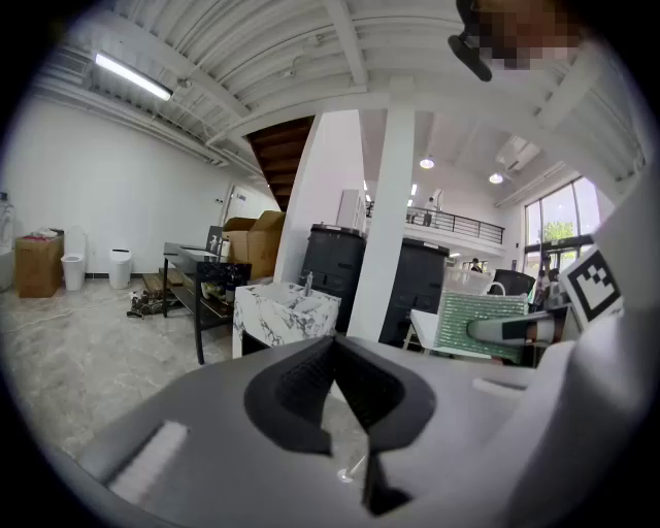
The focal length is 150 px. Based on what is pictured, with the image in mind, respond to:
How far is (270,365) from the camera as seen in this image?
0.063 meters

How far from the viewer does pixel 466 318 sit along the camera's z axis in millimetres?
165

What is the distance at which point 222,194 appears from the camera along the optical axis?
2976mm

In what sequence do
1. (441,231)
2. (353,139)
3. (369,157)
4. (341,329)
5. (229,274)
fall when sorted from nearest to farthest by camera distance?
(229,274) → (341,329) → (353,139) → (369,157) → (441,231)

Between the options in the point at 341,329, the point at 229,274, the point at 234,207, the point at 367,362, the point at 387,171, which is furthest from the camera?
the point at 234,207

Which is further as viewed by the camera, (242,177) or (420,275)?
(242,177)

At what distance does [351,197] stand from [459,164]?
437.3 cm

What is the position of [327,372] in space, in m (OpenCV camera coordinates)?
(-0.004, 0.076, 0.093)

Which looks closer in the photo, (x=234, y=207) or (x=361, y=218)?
(x=361, y=218)

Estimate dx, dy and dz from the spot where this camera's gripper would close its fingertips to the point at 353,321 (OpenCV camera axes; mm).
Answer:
(121, 328, 847)

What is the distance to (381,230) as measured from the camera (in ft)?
3.015

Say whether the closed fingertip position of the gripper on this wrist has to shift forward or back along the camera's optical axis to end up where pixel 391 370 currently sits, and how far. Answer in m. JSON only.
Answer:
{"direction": "back", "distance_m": 0.050}

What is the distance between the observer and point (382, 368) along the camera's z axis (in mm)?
63

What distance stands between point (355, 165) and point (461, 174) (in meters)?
4.163

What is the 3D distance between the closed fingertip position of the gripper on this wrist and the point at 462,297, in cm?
18.6

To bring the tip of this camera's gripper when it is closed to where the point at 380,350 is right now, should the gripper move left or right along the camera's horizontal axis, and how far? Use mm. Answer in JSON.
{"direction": "right", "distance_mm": 19}

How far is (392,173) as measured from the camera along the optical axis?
0.901m

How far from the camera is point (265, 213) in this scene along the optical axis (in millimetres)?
1202

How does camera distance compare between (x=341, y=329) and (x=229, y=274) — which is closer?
(x=229, y=274)

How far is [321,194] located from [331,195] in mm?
317

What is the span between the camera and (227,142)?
82.31 inches

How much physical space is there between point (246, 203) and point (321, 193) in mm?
2932

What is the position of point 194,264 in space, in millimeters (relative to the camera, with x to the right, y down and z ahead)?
(-937, 16, 842)

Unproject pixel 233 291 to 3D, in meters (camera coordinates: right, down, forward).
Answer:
(-1.156, 0.340, 1.605)

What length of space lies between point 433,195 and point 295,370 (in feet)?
22.443

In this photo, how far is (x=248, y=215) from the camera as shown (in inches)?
148.15

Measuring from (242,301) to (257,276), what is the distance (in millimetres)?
735
